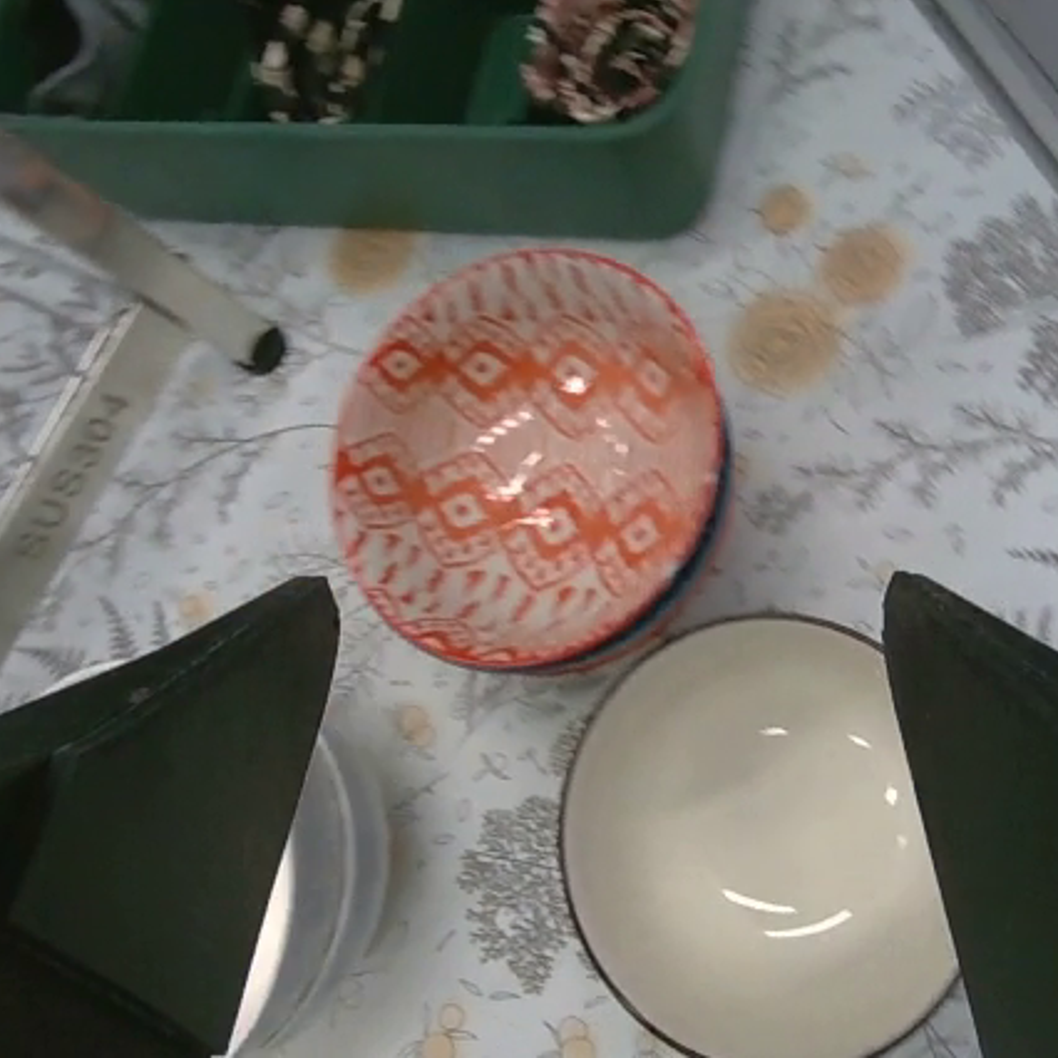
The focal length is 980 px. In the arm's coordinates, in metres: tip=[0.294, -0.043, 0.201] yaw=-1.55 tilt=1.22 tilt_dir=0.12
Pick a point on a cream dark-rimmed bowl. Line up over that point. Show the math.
Cream dark-rimmed bowl: pixel (763, 823)
Going straight down, the gripper lands at: (748, 704)
Offset right in the image ≈ 0.001 m
Offset up in the image ≈ -0.034 m
Image right, in the arm's axes = (cos(yaw), sin(yaw)) = (cos(-1.55), sin(-1.55)) = (0.021, -1.000)
Image up, in the arm's axes = (-sin(yaw), cos(yaw)) = (1.000, 0.021)
Move = offset right × image right + offset up × image up = 0.001 × (0.021, -1.000) + (-0.034) × (1.000, 0.021) = (-0.034, -0.002) m
Target = tip + move = (0.294, -0.043) + (-0.034, -0.002) = (0.260, -0.045) m
Length of the move = √((-0.034)² + (-0.002)²) = 0.034 m
Lined up to begin with (within 0.02 m)? 0.034 ≥ 0.02, so no
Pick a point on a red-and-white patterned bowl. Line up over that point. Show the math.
Red-and-white patterned bowl: pixel (527, 450)
Going straight down, the gripper lands at: (748, 704)
Offset right in the image ≈ -0.065 m
Offset up in the image ≈ 0.080 m
Image right, in the arm's axes = (cos(yaw), sin(yaw)) = (cos(-1.55), sin(-1.55)) = (0.021, -1.000)
Image up, in the arm's axes = (-sin(yaw), cos(yaw)) = (1.000, 0.021)
Move = offset right × image right + offset up × image up = -0.065 × (0.021, -1.000) + 0.080 × (1.000, 0.021) = (0.079, 0.067) m
Target = tip + move = (0.294, -0.043) + (0.079, 0.067) = (0.373, 0.024) m
Length of the move = √(0.079² + 0.067²) = 0.104 m
Lined up to begin with (within 0.02 m)? 0.104 ≥ 0.02, so no
